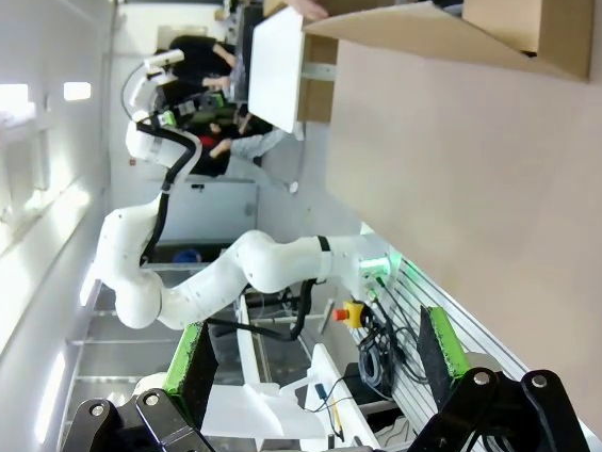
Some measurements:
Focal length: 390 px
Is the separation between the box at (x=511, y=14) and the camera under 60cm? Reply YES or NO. YES.
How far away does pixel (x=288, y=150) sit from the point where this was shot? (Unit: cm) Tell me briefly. Along the camera's viewing axis, pixel (x=288, y=150) is 432.0cm out.
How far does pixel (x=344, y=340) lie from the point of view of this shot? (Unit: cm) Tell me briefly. Pixel (x=344, y=340) sits 292.4cm from the camera.
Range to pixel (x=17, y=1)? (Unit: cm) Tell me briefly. Measured from the camera, pixel (x=17, y=1) is 186.6cm away.
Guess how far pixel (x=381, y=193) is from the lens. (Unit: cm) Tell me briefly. Pixel (x=381, y=193) has a depth from the camera of 79.7cm.
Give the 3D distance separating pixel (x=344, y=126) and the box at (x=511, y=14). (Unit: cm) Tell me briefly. Between pixel (x=344, y=126) and the box at (x=511, y=14), the distance is 67.7cm.
